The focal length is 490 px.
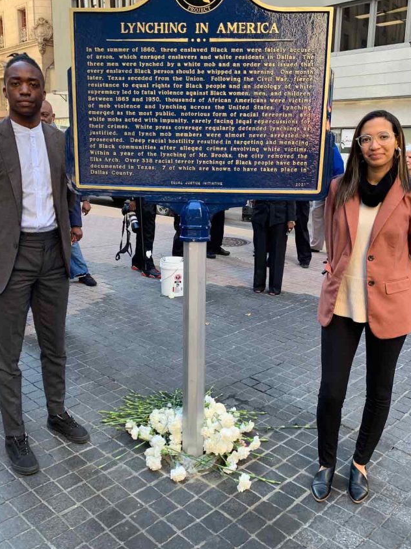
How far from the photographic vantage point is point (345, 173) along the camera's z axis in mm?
2618

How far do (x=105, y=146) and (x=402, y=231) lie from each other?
1666 millimetres

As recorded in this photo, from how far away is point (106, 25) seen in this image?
2.60 metres

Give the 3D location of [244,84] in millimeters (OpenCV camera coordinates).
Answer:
(211, -1020, 2613)

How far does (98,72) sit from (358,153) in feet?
4.82

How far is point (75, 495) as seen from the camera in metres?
2.76

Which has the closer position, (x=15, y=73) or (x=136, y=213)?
(x=15, y=73)

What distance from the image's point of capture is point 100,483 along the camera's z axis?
2863mm

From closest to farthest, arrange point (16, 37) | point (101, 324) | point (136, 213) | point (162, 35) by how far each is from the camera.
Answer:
point (162, 35)
point (101, 324)
point (136, 213)
point (16, 37)

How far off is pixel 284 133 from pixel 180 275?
373 centimetres

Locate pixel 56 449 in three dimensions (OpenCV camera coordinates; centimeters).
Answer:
(-94, 110, 315)

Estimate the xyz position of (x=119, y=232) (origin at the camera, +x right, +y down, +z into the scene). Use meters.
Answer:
(-1.95, -0.97, 11.18)

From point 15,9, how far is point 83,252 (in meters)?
31.2

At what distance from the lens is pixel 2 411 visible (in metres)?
3.03

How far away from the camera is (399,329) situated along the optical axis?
257 centimetres

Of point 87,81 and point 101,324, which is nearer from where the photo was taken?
point 87,81

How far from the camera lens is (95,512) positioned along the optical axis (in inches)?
104

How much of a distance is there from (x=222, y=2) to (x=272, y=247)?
4.36 metres

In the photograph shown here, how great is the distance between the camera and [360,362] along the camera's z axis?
181 inches

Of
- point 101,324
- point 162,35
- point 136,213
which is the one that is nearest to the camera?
point 162,35

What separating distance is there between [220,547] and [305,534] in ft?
1.43

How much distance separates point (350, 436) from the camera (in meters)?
3.44

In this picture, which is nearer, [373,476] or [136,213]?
[373,476]
